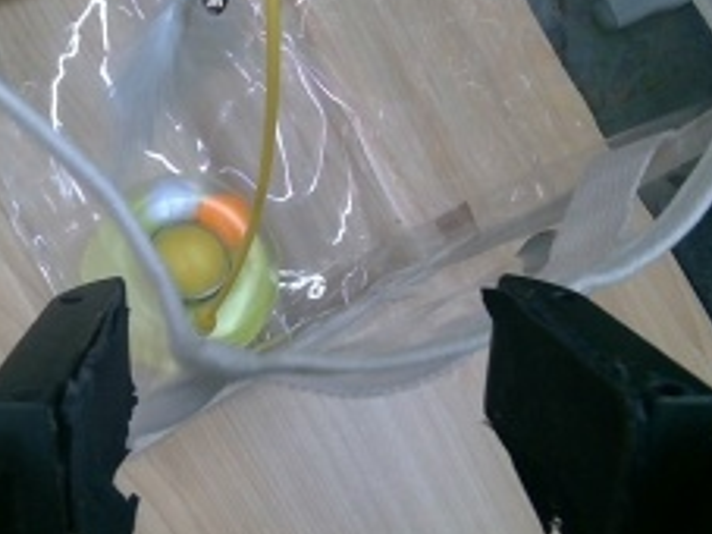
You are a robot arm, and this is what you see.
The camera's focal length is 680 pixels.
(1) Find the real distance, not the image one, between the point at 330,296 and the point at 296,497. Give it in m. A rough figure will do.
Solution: 0.11
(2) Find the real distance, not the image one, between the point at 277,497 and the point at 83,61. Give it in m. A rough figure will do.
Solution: 0.25
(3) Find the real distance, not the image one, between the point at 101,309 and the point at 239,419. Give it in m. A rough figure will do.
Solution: 0.26
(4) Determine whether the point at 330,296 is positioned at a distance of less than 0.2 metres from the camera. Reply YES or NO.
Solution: NO.
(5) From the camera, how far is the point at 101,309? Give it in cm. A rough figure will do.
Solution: 9
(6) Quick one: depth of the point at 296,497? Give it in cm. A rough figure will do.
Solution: 34
